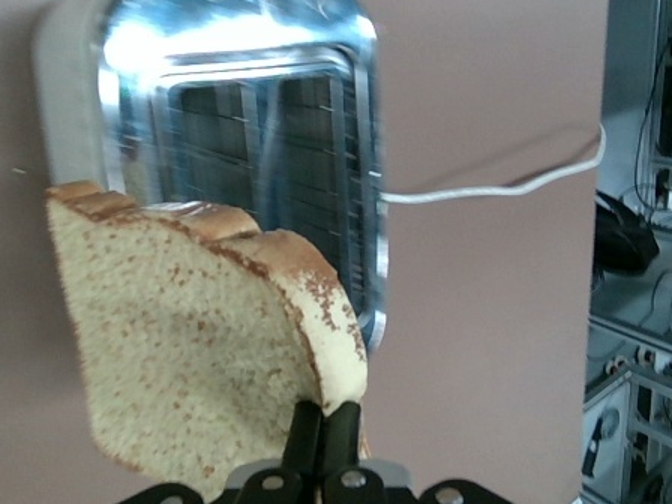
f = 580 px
> How far into the scene is the spot at x=86, y=320, counting from the camera? Tell me briefly.
Approximately 0.205m.
> How far do you reckon the spot at x=72, y=239 is from the spot at x=281, y=207? Tell me briefly.
Close to 0.140m.
> distance from camera to the spot at x=72, y=239? Tell me briefly.
0.198m or so.
> hey which is further back, the spot at x=281, y=207 or the spot at x=252, y=420
Answer in a sentence.
The spot at x=281, y=207 is farther.
> Camera-wise, the spot at x=152, y=275 or the spot at x=557, y=201, which is closer? Answer in a sentence.
The nearer one is the spot at x=152, y=275.
> What's the range from the camera to the spot at x=470, y=347? Tell me briefly.
Close to 0.723m.
> The spot at x=470, y=347 to the spot at x=152, y=275, how far? Tell me briefly.
approx 0.599m
> How much is the distance from the spot at x=252, y=420 to the spot at x=557, y=201? Tell me briefly.
Best guess: 0.671m.
